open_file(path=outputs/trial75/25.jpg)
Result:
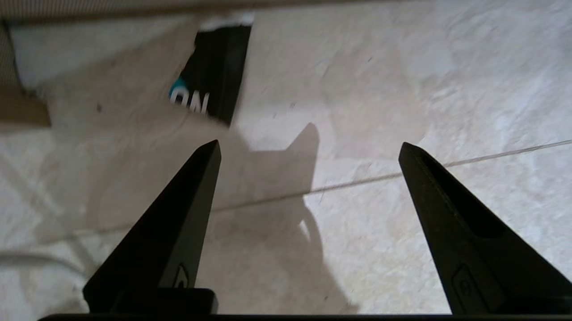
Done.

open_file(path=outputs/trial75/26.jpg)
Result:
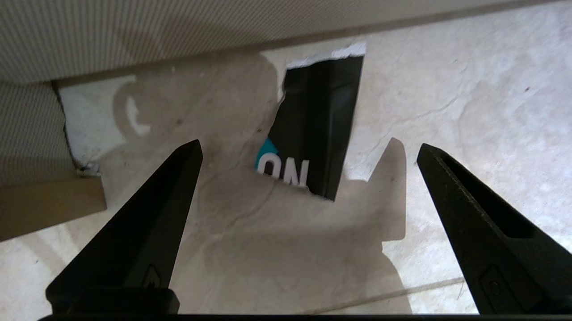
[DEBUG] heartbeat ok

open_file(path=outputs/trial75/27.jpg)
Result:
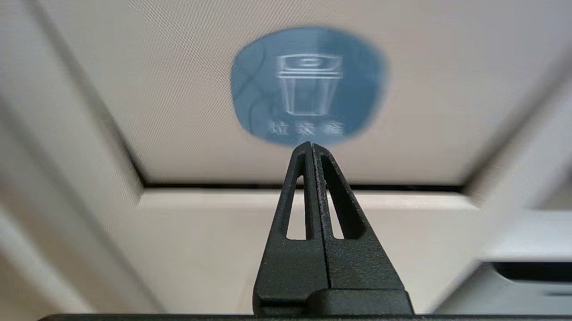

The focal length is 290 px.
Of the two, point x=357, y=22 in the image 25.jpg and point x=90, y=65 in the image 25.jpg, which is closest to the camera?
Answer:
point x=90, y=65 in the image 25.jpg
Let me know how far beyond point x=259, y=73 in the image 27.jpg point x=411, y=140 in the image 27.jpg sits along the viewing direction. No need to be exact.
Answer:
46 millimeters
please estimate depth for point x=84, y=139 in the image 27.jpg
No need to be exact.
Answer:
210 millimeters
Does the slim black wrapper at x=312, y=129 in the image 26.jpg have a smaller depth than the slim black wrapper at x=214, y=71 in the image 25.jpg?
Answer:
yes
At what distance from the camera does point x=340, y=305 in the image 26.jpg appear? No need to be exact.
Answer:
131 millimeters
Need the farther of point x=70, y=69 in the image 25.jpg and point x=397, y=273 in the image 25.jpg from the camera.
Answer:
point x=397, y=273 in the image 25.jpg
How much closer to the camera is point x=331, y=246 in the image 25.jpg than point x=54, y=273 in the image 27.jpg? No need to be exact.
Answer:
40 millimeters
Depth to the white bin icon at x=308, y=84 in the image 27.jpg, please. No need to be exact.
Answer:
190 millimeters
